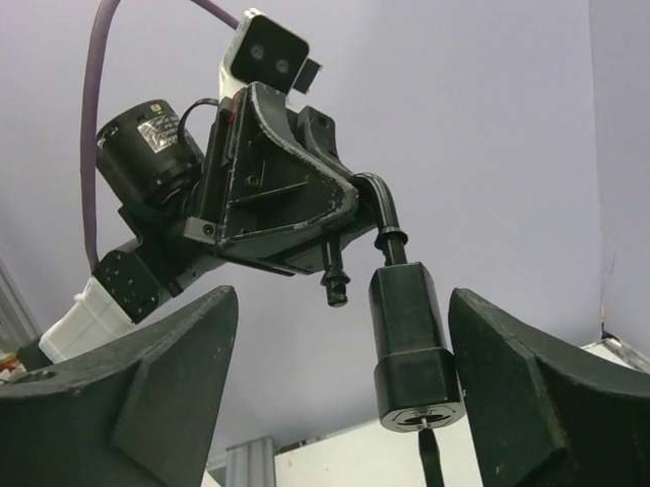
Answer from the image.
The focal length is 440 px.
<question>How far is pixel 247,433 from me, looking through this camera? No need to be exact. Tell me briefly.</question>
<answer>Depth: 88 centimeters.</answer>
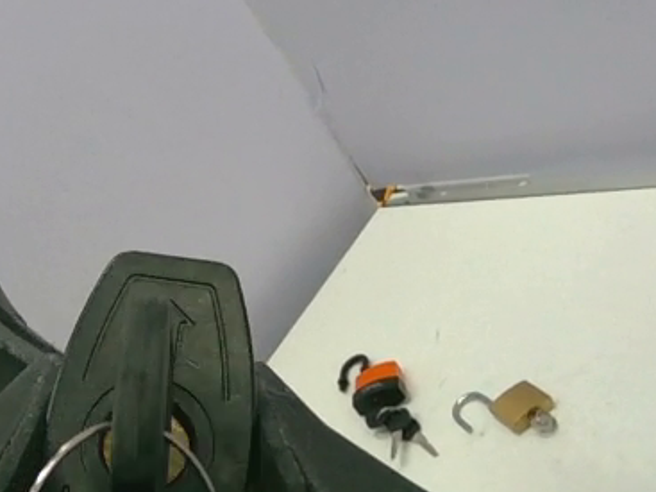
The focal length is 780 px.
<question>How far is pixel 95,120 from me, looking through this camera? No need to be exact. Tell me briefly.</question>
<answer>Depth: 77 centimeters.</answer>
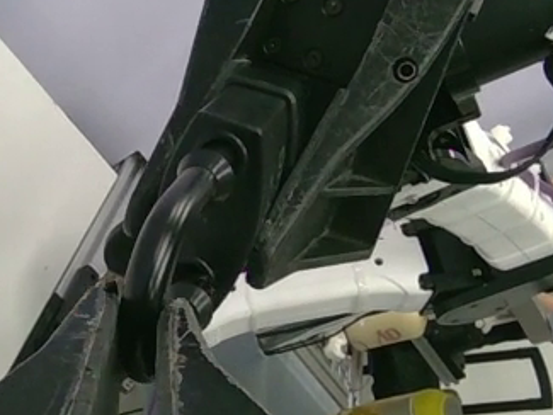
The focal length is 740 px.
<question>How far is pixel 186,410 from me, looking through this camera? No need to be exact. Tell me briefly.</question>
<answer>Depth: 9 centimeters.</answer>
